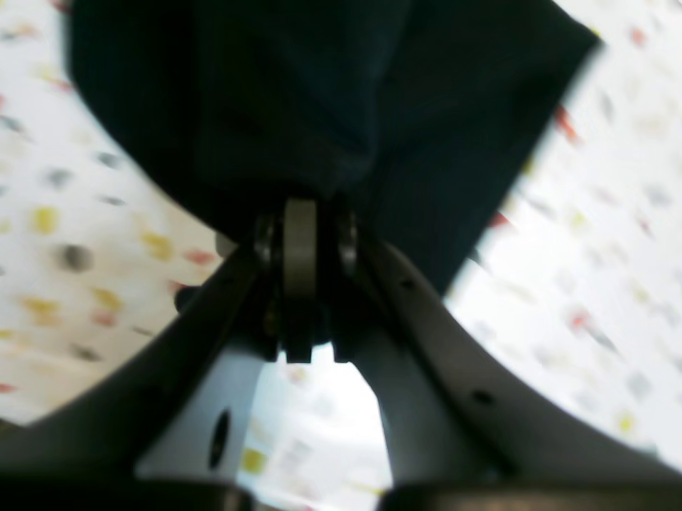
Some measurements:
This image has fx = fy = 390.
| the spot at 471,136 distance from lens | 0.178 m |
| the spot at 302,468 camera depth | 0.189 m |
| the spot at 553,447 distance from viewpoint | 0.050 m |
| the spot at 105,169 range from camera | 0.178 m |
